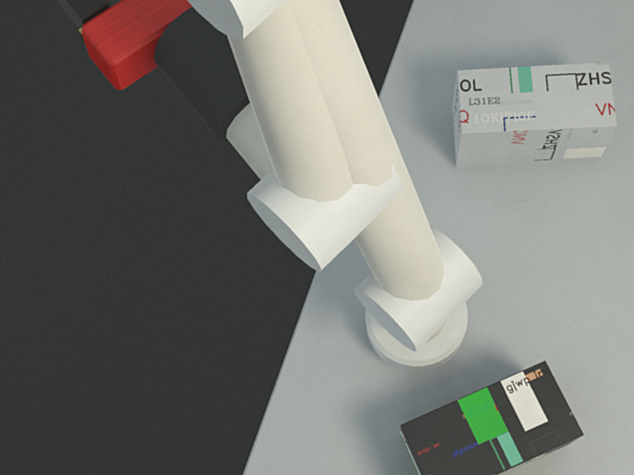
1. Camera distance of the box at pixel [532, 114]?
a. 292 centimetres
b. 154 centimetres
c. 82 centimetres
c.
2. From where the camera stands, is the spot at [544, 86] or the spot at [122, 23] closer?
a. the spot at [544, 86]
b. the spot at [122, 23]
b.
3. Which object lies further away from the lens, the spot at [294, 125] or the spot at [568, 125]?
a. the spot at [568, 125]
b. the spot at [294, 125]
a.
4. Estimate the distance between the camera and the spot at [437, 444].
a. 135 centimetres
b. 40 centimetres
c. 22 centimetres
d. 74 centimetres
d.
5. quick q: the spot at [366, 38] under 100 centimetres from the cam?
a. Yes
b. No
b.
